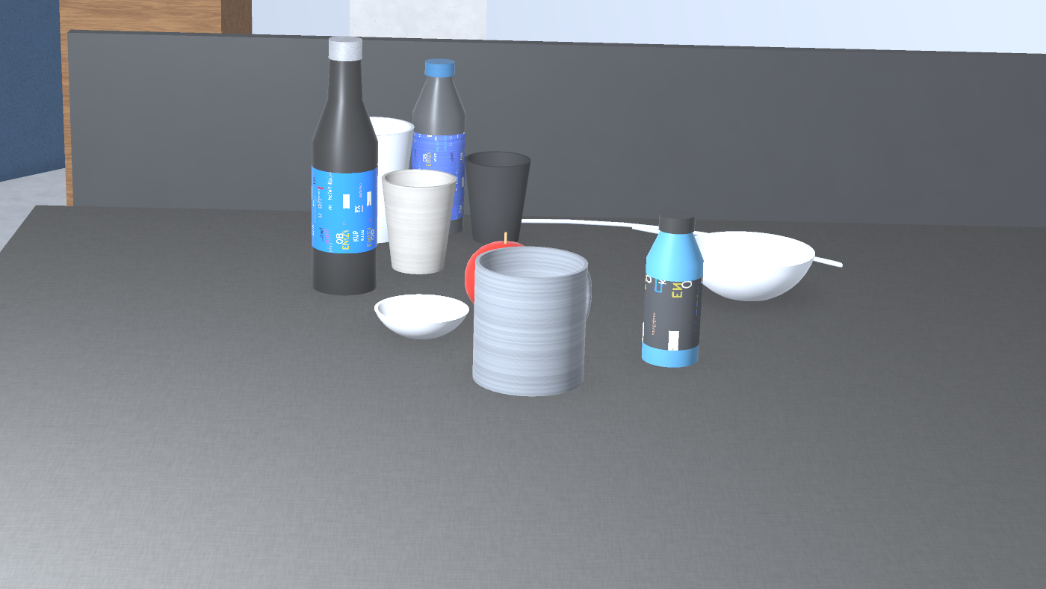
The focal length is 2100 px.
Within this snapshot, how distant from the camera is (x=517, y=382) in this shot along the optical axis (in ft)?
5.490

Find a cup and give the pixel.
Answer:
[496,194]

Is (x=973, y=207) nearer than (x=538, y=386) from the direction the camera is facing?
No

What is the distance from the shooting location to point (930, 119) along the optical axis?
2454mm

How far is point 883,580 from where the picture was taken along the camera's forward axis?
1365mm

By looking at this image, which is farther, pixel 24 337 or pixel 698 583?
pixel 24 337

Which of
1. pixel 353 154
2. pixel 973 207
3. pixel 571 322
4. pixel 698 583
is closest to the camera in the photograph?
pixel 698 583

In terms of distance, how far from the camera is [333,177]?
1884mm

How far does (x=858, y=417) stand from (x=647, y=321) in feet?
0.669

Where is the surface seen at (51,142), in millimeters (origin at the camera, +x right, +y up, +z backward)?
(-1249, 402, -5545)

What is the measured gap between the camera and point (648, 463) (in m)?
1.548

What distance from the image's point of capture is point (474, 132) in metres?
2.445

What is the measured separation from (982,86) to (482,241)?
70.1 cm

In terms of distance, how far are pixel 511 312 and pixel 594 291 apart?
305 mm

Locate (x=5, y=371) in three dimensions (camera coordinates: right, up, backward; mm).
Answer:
(-418, -63, -1695)

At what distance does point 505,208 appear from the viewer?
2.075 m

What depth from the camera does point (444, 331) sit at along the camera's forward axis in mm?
1793

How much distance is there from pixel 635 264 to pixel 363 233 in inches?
11.34
